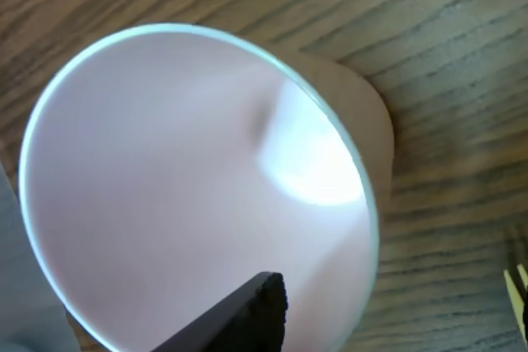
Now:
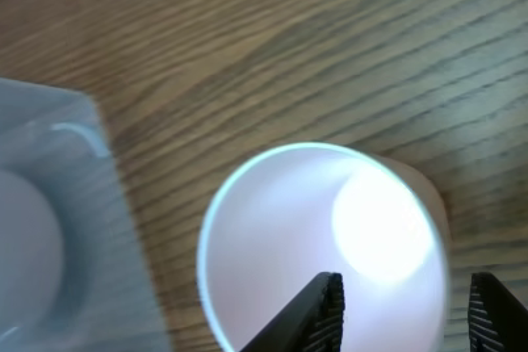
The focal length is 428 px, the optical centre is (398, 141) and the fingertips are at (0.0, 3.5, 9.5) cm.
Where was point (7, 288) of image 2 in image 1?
out of view
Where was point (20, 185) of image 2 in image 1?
out of view
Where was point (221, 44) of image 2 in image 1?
out of view
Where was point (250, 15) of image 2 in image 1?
out of view
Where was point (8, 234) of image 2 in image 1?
out of view
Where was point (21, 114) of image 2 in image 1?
out of view
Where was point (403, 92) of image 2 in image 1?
[308, 9]
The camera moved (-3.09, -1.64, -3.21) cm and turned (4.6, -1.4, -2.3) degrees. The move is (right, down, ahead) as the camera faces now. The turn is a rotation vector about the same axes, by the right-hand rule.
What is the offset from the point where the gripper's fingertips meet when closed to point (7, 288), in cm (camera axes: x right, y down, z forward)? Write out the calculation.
Same point in image 1: out of view, so can't triangulate
Estimated depth ≈ 20.2 cm
Right of the camera ≈ -18.7 cm
Down from the camera ≈ 7.0 cm
From the fingertips = (right, down, depth) - fingertips = (-18.7, 7.0, 20.2) - (0.0, 3.5, 9.5) = (-18.7, 3.5, 10.7) cm
Would closing now pinch that exact spot? no
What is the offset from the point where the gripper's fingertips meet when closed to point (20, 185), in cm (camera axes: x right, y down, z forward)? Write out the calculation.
Same point in image 1: out of view, so can't triangulate
Estimated depth ≈ 22.7 cm
Right of the camera ≈ -20.3 cm
Down from the camera ≈ 2.4 cm
From the fingertips = (right, down, depth) - fingertips = (-20.3, 2.4, 22.7) - (0.0, 3.5, 9.5) = (-20.3, -1.1, 13.2) cm
Would closing now pinch that exact spot? no
